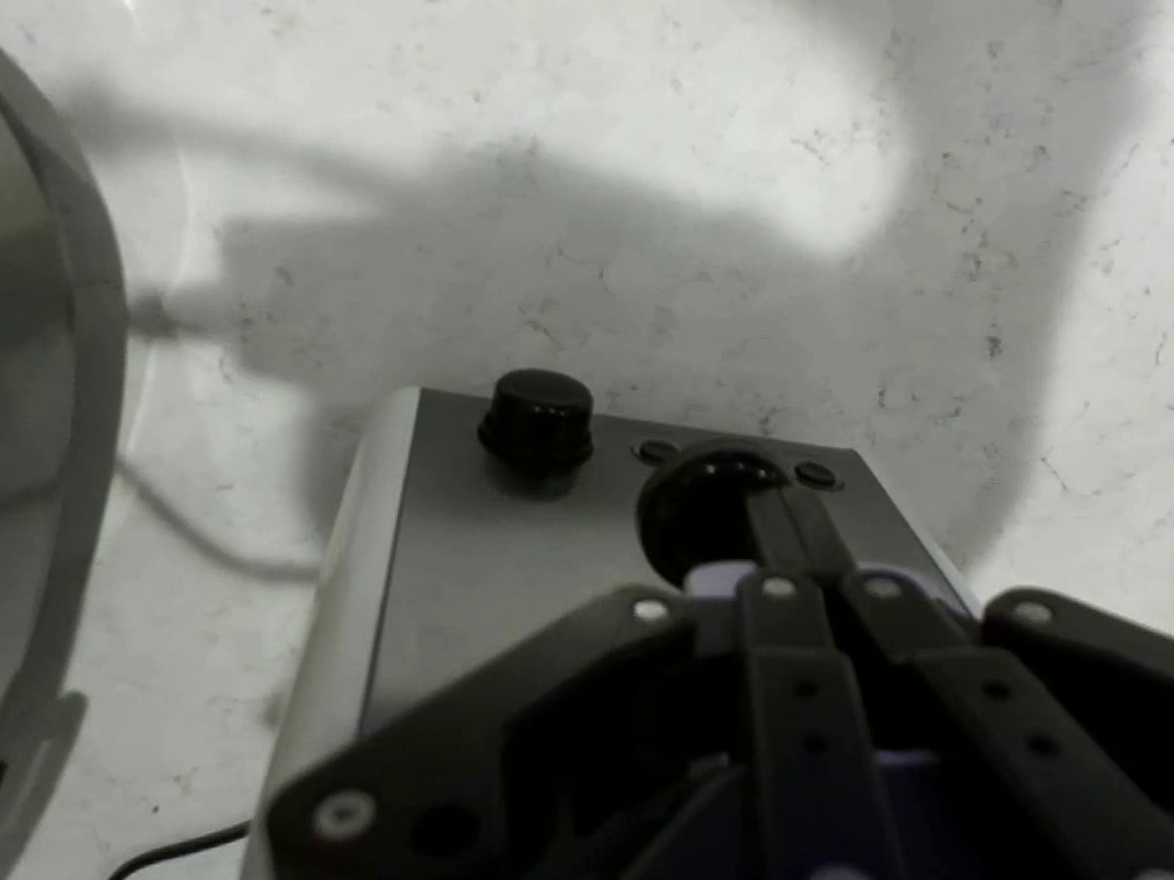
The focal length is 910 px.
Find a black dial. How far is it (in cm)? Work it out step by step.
Pixel: (539, 428)
Opposite edges: (479, 425), (591, 425)
Size in pixels = 591 - 479 = 112 px
Actual size ~ 3.0 cm
Depth = focal length * actual size / size in pixels = 910 * 3.0 / 112 = 24.4 cm
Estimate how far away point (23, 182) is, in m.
0.189
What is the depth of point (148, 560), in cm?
29.6
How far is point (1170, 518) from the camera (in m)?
0.335
